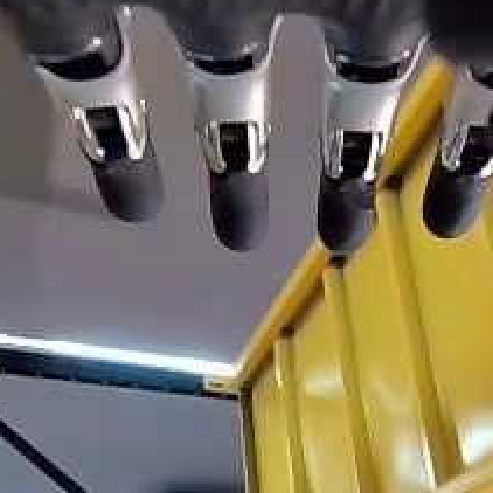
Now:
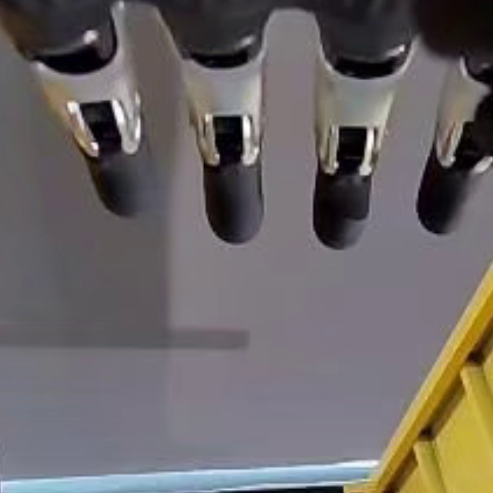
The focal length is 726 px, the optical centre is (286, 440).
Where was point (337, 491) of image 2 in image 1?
[197, 380]
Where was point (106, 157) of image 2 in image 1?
on the gripper
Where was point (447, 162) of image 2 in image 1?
on the gripper
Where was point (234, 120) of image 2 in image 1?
on the gripper
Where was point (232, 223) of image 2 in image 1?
on the gripper
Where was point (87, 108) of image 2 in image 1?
on the gripper
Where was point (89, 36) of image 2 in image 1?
on the gripper
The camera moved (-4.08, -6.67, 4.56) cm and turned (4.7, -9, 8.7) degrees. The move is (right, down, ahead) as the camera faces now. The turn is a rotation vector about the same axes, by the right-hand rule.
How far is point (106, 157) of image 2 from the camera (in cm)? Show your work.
Same point in image 1: it moves with the camera, so can't triangulate
Estimated depth ~ 15.9 cm
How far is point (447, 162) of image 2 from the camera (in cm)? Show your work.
Same point in image 1: it moves with the camera, so can't triangulate
Estimated depth ~ 14.7 cm
